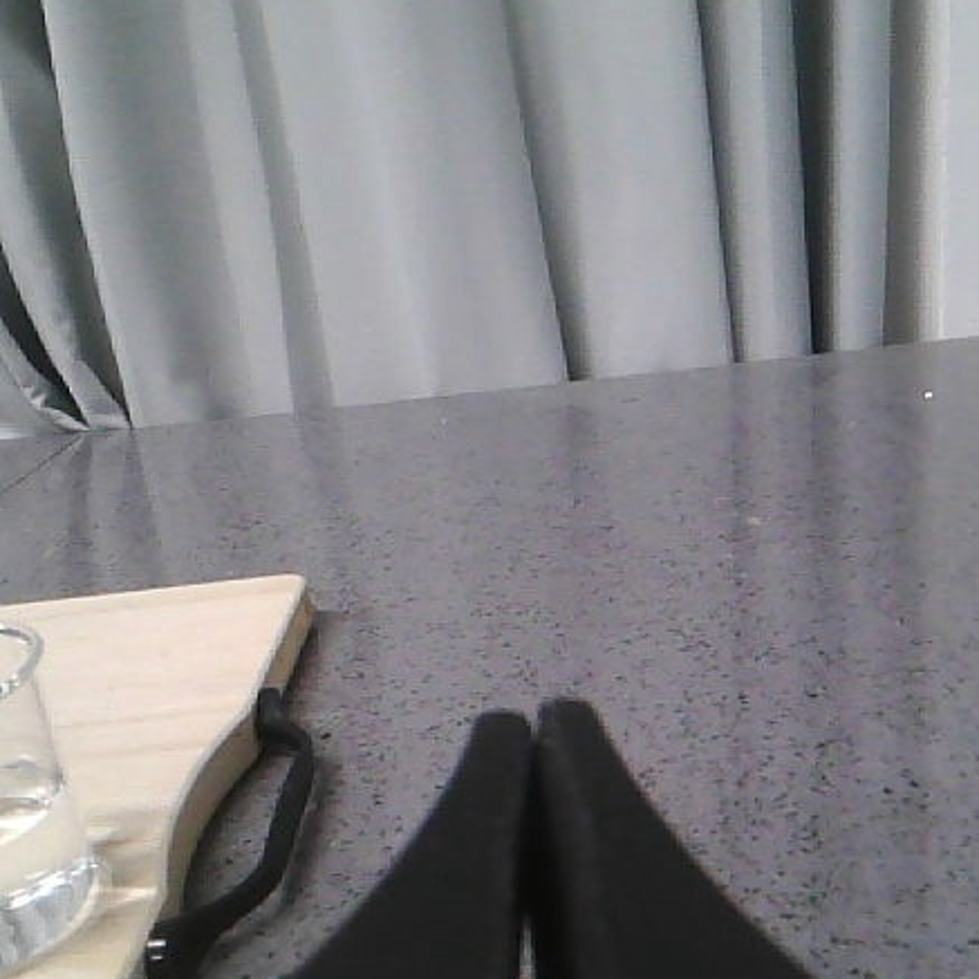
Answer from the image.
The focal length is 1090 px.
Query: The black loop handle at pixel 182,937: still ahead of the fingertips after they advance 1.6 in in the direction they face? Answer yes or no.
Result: Yes.
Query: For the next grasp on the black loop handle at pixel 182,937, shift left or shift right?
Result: left
